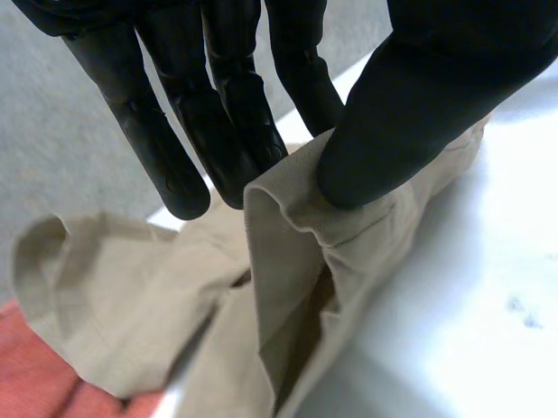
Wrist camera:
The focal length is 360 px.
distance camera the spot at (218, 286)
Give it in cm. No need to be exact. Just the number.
34
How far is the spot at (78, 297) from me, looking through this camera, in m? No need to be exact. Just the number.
0.36
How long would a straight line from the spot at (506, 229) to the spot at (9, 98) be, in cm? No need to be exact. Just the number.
74
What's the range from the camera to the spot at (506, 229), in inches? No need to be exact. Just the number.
10
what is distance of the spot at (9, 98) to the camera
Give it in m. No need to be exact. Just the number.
0.60
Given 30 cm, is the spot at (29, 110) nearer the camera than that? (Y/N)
N
